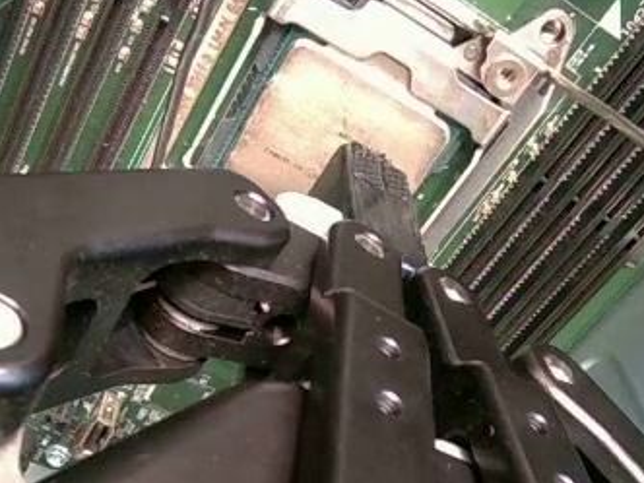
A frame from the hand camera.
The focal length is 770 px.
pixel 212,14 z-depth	17.7 cm
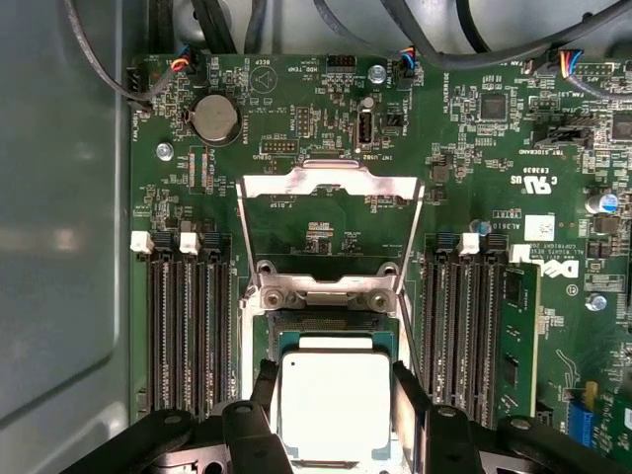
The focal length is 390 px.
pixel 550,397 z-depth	17.9 cm
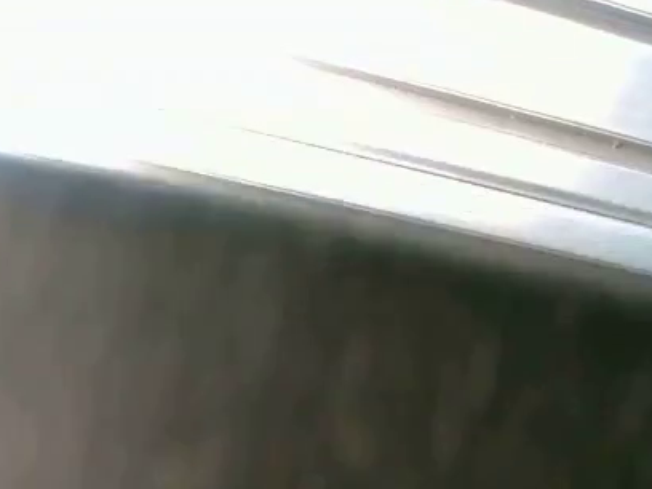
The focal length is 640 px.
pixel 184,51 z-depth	19.4 cm
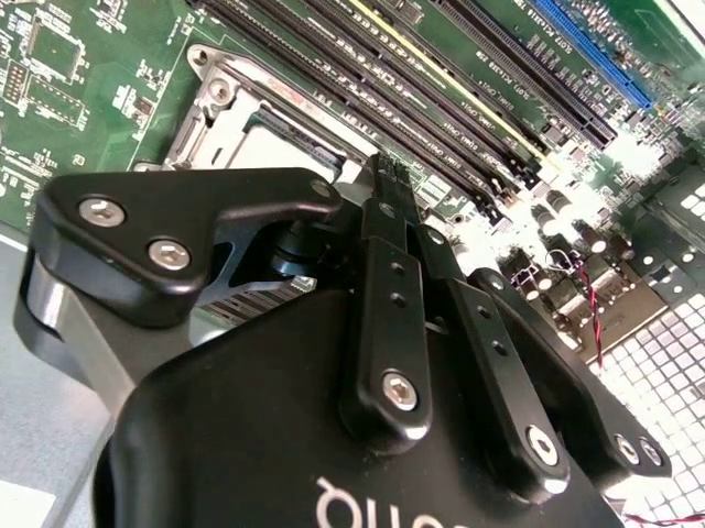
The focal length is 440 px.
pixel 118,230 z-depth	7.3 cm
